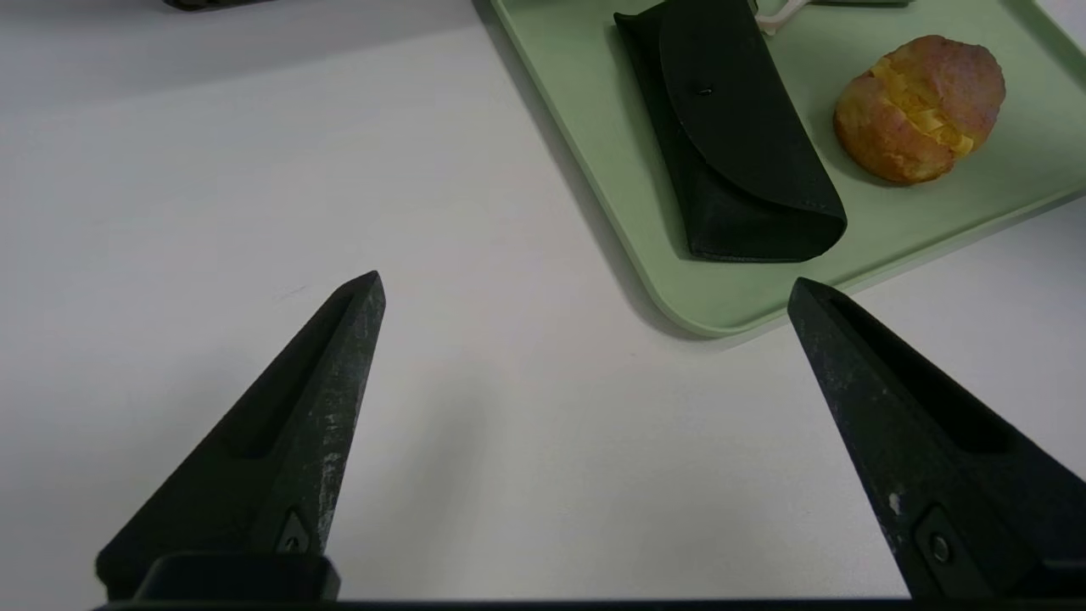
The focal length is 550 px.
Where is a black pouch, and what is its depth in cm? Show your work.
Pixel: (737, 153)
Edge pixels: (661, 153), (794, 110)
Size in pixels = sqrt((794 - 661)^2 + (153 - 110)^2) = 140 px
True size: about 6.7 cm
Distance from the camera = focal length * true size / size in pixels = 550 * 6.7 / 140 = 26.3 cm
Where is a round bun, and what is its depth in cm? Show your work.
Pixel: (920, 109)
Edge pixels: (882, 56), (963, 158)
Size in pixels = sqrt((963 - 882)^2 + (158 - 56)^2) = 130 px
True size: about 7.0 cm
Distance from the camera = focal length * true size / size in pixels = 550 * 7.0 / 130 = 29.6 cm
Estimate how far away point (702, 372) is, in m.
0.251
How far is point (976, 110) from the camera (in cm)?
27.2
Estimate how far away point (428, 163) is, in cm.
27.3
